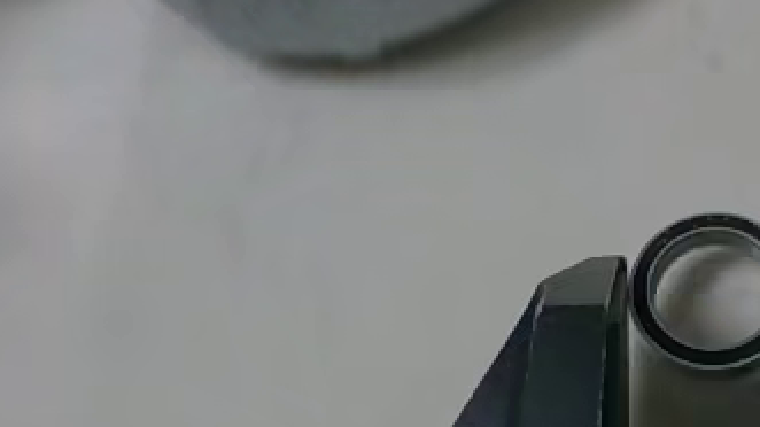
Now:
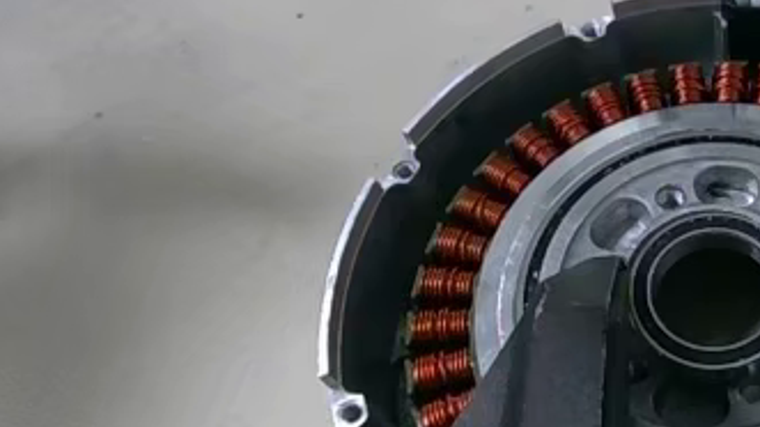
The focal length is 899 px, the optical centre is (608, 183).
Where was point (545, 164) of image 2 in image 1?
out of view
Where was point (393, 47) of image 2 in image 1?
out of view
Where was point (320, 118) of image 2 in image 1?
out of view
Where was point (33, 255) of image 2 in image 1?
out of view
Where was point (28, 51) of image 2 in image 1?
out of view
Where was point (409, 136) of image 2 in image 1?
out of view
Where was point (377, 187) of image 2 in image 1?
out of view
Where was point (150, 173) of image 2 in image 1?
out of view
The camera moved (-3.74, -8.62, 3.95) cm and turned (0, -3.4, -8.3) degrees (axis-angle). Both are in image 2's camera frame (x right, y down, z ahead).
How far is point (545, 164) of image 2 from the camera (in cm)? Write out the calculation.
Same point in image 1: out of view, so can't triangulate
Depth ≈ 12.4 cm
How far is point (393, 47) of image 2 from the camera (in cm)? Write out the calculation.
Same point in image 1: out of view, so can't triangulate
Depth ≈ 17.6 cm
